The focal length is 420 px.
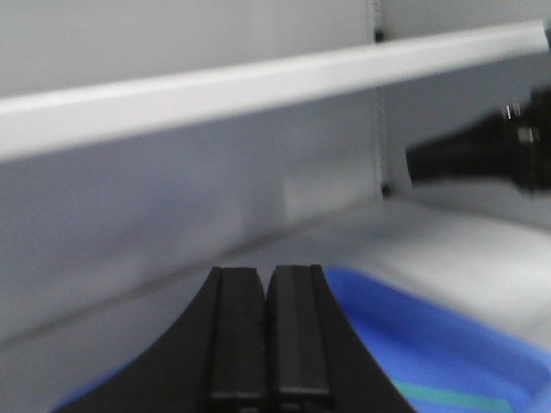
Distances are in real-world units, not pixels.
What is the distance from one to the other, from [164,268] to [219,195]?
0.125 meters

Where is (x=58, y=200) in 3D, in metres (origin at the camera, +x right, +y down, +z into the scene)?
(-0.238, 0.014, 0.491)

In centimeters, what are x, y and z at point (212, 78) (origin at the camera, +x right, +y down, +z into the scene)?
(-2.6, -5.4, 20.9)

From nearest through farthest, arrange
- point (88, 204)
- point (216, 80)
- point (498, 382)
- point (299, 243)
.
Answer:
point (216, 80), point (498, 382), point (88, 204), point (299, 243)

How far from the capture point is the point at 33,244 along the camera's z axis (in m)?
0.484

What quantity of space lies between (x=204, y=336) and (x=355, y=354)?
28 millimetres

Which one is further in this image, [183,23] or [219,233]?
[219,233]

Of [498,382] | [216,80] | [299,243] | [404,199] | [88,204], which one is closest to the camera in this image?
[216,80]

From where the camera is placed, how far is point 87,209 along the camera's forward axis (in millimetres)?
510

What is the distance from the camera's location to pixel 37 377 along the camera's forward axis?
1.466ft

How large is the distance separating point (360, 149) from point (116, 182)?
0.412m

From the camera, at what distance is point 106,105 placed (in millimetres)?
183

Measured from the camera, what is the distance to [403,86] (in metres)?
0.709

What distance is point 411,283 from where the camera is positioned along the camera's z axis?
529mm

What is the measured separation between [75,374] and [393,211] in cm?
55.8

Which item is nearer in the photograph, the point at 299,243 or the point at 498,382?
the point at 498,382

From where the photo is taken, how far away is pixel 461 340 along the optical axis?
37.4 centimetres

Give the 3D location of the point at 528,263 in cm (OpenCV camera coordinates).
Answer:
(33.1, 9.6, 53.9)

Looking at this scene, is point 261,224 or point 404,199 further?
point 404,199

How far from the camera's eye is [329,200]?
28.29 inches

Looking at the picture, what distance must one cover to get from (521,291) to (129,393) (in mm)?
529

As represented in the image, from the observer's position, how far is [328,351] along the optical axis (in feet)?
0.264

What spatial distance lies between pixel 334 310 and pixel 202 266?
0.531 meters
